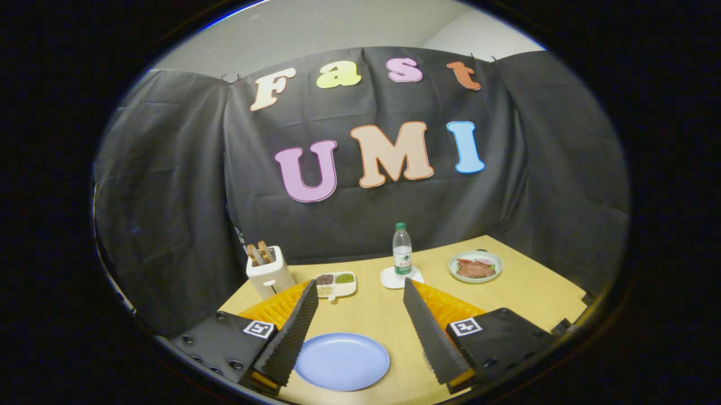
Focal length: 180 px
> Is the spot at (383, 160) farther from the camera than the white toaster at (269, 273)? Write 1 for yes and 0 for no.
1
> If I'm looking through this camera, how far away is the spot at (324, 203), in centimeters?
79.5
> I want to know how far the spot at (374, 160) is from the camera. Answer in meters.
0.764
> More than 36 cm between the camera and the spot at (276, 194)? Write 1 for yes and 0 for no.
1
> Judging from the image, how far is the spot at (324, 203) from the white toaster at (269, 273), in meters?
0.434
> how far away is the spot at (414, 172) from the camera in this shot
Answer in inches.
30.4
